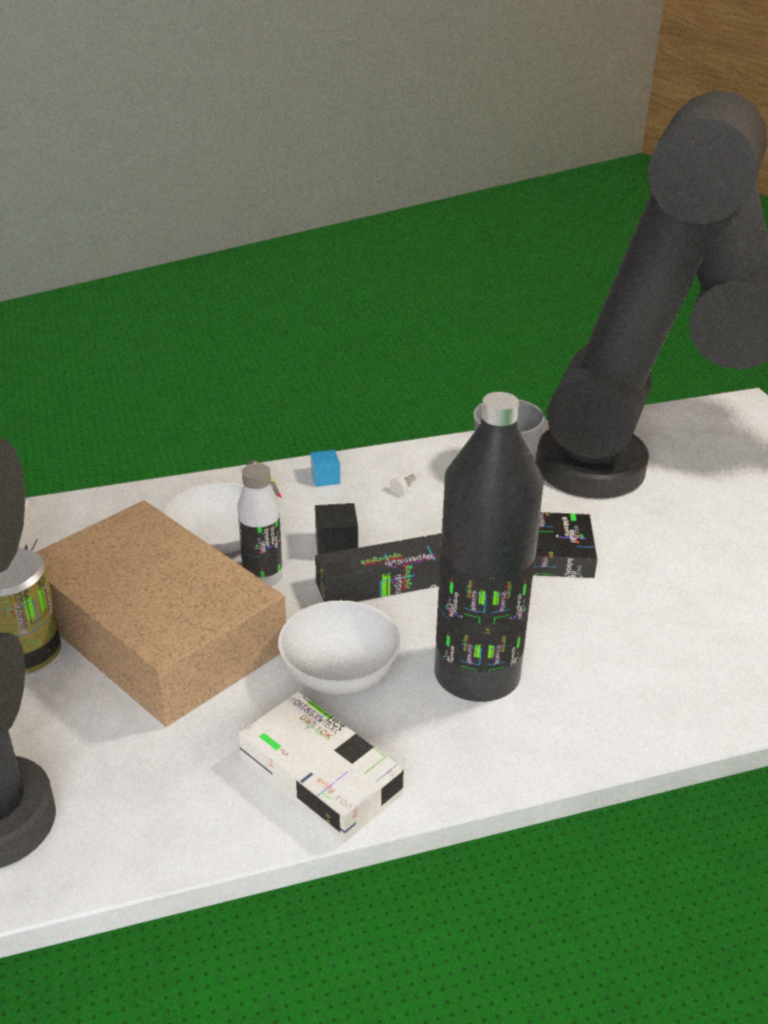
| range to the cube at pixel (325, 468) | 4.4 feet. |
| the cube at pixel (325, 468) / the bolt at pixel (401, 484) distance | 0.3 feet. |
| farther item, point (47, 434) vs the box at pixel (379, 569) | Point (47, 434). |
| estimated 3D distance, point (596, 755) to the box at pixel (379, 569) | 1.0 feet. |
